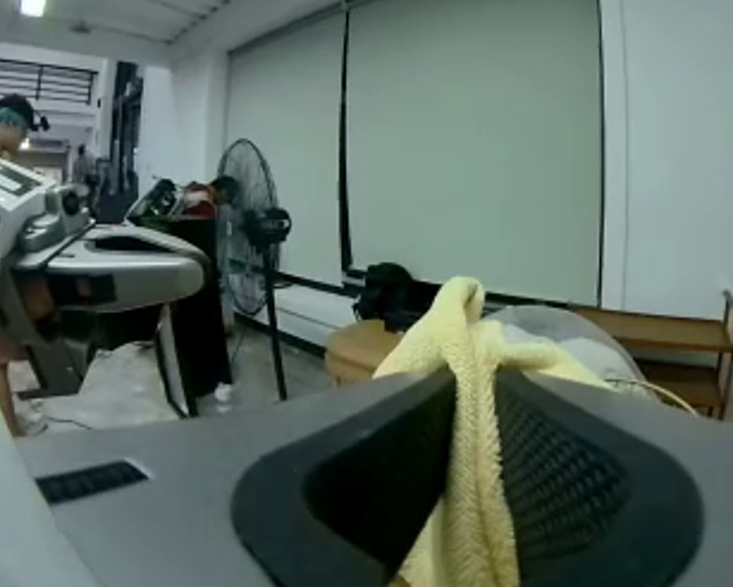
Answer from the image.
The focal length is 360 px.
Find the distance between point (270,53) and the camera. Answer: roughly 10.1 feet
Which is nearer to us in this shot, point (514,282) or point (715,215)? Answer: point (715,215)
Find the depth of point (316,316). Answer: roughly 9.4 feet
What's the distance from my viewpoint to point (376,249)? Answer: roughly 8.5 feet
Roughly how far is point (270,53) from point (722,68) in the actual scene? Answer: roughly 11.9 feet
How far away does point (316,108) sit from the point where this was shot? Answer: roughly 9.0 feet
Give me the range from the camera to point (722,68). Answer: roughly 2.6 feet
